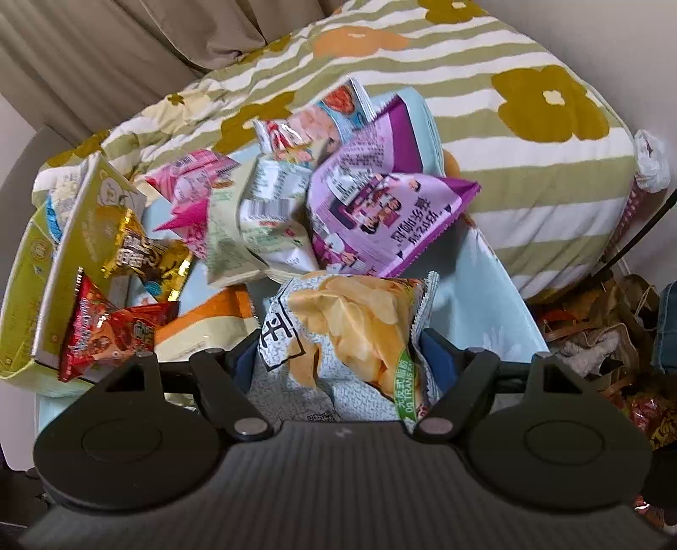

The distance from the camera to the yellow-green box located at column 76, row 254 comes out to 26 centimeters.
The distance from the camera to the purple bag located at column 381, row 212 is 19 centimeters.
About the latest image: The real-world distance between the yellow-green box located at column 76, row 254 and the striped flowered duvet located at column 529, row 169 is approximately 66 centimeters.
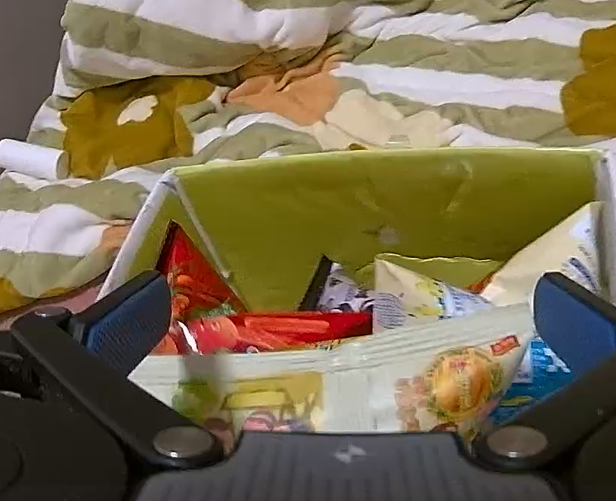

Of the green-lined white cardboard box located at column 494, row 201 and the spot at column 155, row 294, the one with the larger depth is the green-lined white cardboard box located at column 494, row 201.
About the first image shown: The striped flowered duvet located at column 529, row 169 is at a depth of 44 centimeters.
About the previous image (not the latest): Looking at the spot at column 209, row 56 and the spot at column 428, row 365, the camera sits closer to the spot at column 428, row 365.
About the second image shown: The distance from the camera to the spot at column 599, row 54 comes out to 63 centimeters.
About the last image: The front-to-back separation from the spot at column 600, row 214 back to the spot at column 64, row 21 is 54 centimeters.
